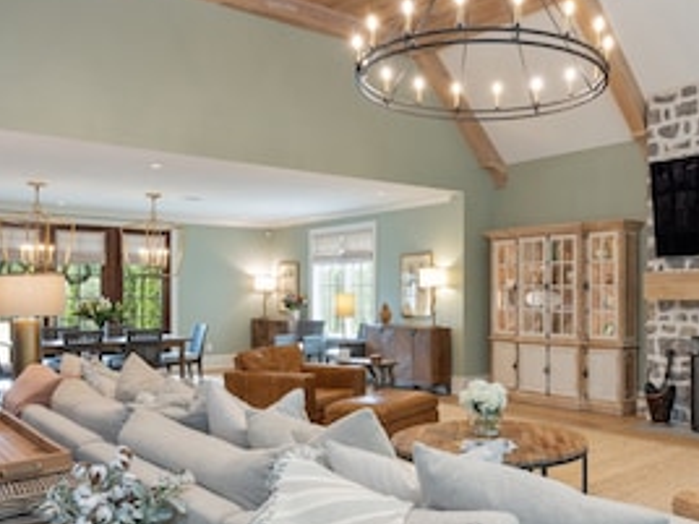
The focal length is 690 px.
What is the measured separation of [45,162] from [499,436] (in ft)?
17.4

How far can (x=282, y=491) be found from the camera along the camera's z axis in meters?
1.65

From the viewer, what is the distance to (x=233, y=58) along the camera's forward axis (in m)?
6.76

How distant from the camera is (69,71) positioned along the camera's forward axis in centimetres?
608

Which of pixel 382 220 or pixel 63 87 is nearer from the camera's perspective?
pixel 63 87

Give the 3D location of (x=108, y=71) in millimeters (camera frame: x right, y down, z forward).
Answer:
(-1902, -1536, 6219)

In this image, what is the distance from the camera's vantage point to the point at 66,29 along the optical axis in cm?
607

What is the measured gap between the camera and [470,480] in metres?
1.53

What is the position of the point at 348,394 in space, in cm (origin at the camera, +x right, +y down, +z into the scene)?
(4, 121, 621)

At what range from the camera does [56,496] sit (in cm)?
190

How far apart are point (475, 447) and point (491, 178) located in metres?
5.88

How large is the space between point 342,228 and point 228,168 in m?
3.97

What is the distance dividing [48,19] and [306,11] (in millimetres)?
2230

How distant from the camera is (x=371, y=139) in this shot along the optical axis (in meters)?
7.60

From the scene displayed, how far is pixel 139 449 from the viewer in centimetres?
251

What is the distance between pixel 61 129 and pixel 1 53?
0.65 m

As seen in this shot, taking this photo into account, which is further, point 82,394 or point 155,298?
point 155,298

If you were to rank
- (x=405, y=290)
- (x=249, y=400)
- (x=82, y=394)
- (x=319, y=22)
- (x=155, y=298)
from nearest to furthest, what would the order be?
1. (x=82, y=394)
2. (x=249, y=400)
3. (x=319, y=22)
4. (x=405, y=290)
5. (x=155, y=298)

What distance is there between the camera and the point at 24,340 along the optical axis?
4754 millimetres

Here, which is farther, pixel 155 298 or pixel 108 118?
pixel 155 298

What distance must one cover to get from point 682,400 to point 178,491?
5787 millimetres

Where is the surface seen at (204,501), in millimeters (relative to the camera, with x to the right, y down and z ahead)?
(-377, 664, 1937)

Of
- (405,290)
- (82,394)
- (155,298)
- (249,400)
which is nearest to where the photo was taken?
(82,394)
